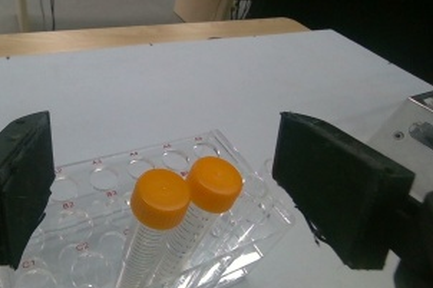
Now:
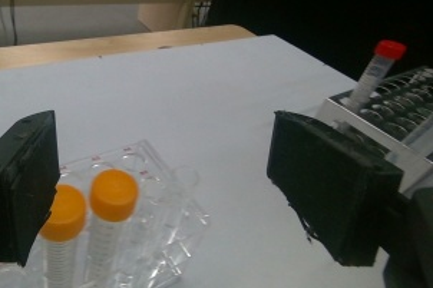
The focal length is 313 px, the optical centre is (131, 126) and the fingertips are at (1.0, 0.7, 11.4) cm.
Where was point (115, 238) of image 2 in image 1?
[205, 230]
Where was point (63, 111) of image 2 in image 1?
[119, 96]
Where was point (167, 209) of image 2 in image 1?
[246, 204]
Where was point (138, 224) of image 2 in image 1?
[224, 217]
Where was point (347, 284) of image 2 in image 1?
out of view
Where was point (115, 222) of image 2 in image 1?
[213, 213]
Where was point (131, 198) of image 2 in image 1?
[236, 188]
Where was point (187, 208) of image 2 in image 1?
[268, 204]
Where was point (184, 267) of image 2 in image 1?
[252, 267]
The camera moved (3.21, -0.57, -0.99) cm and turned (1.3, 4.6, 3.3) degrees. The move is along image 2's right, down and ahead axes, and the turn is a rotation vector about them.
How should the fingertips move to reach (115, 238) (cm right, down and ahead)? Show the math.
Same point in image 1: (205, 230)
Lens distortion: small
With the camera's turn undone = (205, 230) rotated by (-1.3, -4.6, -3.3) degrees = (185, 232)
Parallax in x = 185 − 115 = 70 px
Pixels from centre = 185 − 131 = 54 px
Depth = (focal length × move right − pixels from centre × move ahead) / parallax = (313 × 3.21 − 54 × (-0.99)) / 70 = (1004.73 − (-53.46)) / 70 = 1058.19 / 70 = 15.1 cm
Right of the camera = (x − centre x) × depth / focal length = (115 − 131) × 15.1 / 313 = -0.8 cm
Down from the camera = (y − centre y) × depth / focal length = (238 − 126) × 15.1 / 313 = 5.4 cm
From the fingertips = (right, down, depth) − fingertips = (-0.8, 5.4, 15.1) − (1.0, 0.7, 11.4) = (-1.8, 4.7, 3.7) cm
Between the fingers? no
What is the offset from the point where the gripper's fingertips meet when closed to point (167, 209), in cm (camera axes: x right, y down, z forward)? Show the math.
Same point in image 1: (246, 204)
Lens distortion: small
With the camera's turn undone = (246, 204) rotated by (-1.3, -4.6, -3.3) degrees = (223, 204)
Parallax in x = 223 − 167 = 56 px
Pixels from centre = 223 − 131 = 92 px
Depth = (focal length × move right − pixels from centre × move ahead) / parallax = (313 × 3.21 − 92 × (-0.99)) / 56 = (1004.73 − (-91.08)) / 56 = 1095.81 / 56 = 19.6 cm
Right of the camera = (x − centre x) × depth / focal length = (167 − 131) × 19.6 / 313 = 2.3 cm
Down from the camera = (y − centre y) × depth / focal length = (209 − 126) × 19.6 / 313 = 5.2 cm
From the fingertips = (right, down, depth) − fingertips = (2.3, 5.2, 19.6) − (1.0, 0.7, 11.4) = (1.3, 4.5, 8.2) cm
Between the fingers? no
